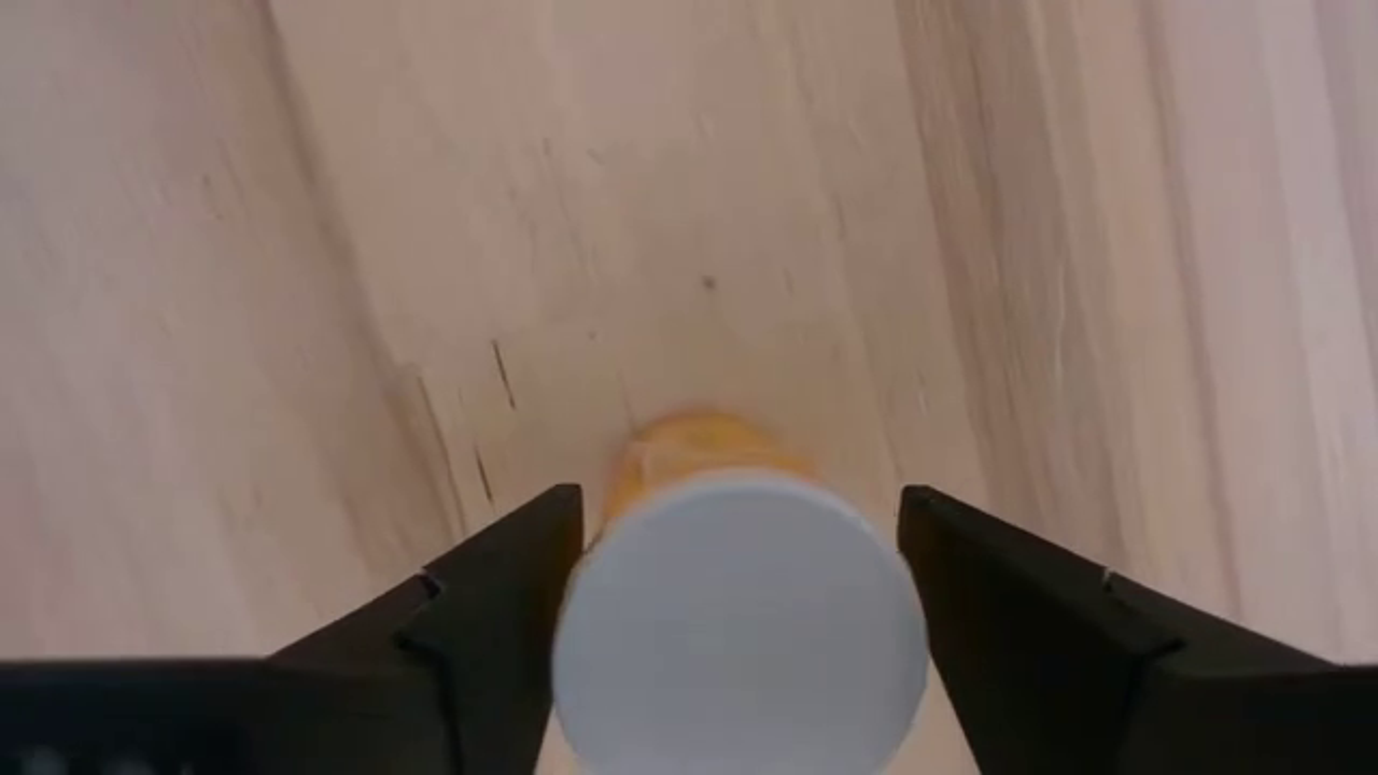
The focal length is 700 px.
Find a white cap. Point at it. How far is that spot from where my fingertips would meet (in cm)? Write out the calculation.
Where the fingertips would meet: pixel (753, 509), depth ≈ 10.9 cm
White cap: pixel (743, 653), depth ≈ 8.2 cm
Forward = object depth - fingertip depth = 8.2 - 10.9 = -2.7 cm
Right of the fingertips ≈ -0.4 cm
Down from the fingertips ≈ 1.2 cm
Distance = √(forward² + right² + down²) = √((-2.7)² + (-0.4)² + 1.2²) = 3.0 cm
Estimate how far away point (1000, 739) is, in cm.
8.0
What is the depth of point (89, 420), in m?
0.137
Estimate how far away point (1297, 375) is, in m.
0.149
